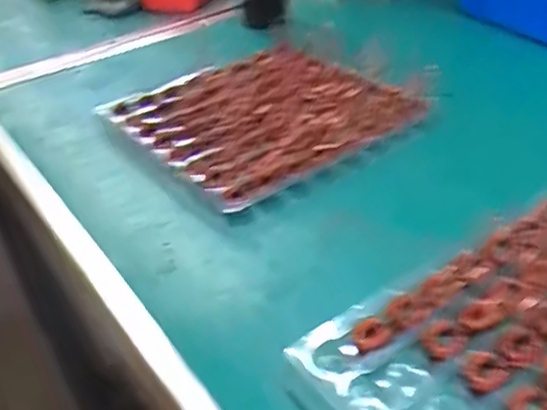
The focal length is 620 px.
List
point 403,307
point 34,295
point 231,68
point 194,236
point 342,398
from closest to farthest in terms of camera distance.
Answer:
point 342,398, point 403,307, point 194,236, point 231,68, point 34,295

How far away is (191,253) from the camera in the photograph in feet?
1.710

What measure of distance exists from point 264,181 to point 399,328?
221 mm

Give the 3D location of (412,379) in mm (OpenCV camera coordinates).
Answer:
(88, 110, 393)

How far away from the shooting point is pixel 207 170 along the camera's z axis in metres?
0.598

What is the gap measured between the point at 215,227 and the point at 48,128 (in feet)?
1.007

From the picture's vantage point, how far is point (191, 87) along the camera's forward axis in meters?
0.762

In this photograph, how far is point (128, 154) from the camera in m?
0.653

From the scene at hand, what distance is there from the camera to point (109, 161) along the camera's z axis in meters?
0.655

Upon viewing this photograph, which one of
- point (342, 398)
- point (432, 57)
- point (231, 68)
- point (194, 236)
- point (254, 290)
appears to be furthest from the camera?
point (231, 68)

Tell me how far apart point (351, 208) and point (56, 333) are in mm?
1110

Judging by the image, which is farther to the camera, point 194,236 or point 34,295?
point 34,295

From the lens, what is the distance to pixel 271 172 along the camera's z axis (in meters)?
0.590

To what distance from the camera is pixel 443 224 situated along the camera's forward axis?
58.7 cm

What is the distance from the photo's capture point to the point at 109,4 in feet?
3.279

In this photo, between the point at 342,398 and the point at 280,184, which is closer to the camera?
the point at 342,398

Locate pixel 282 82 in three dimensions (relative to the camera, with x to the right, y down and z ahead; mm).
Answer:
(10, -145, 737)

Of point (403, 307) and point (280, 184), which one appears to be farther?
point (280, 184)

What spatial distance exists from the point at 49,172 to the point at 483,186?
1.474 ft

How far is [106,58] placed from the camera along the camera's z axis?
91.5cm

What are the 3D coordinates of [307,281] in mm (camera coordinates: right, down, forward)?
(27, 60, 486)

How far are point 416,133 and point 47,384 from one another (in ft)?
4.145

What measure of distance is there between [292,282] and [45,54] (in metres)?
0.660
